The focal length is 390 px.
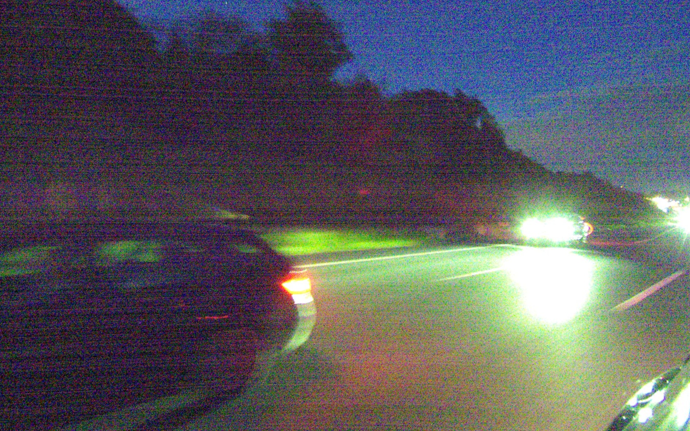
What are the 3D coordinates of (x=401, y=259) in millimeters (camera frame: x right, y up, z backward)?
(1850, -1394, -12810)

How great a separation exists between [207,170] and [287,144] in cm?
1694

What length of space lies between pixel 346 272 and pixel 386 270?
1.16 meters

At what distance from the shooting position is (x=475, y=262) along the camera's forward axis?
12.3m

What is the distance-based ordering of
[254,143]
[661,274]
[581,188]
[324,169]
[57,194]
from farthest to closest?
[581,188]
[324,169]
[254,143]
[57,194]
[661,274]

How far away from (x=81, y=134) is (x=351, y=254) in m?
12.2

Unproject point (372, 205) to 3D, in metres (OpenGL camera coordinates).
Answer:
(1.76, 0.63, -24.51)

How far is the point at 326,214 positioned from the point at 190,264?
1726cm

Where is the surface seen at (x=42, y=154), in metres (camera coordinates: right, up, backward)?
(-11.70, 2.27, -14.47)

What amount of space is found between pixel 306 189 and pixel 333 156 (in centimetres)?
916

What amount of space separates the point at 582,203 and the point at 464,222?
136 feet

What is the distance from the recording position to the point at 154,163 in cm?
1825

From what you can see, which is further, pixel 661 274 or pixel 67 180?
pixel 67 180

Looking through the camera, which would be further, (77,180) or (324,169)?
(324,169)

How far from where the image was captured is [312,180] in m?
23.7

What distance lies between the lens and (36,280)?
9.35 ft

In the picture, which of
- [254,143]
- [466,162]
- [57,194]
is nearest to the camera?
[57,194]

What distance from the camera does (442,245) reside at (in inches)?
734

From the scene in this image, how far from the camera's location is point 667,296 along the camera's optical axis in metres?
7.40

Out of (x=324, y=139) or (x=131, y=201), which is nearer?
(x=131, y=201)

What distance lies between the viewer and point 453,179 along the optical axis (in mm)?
38825

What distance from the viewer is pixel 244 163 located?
22.2m

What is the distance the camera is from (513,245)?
1916cm
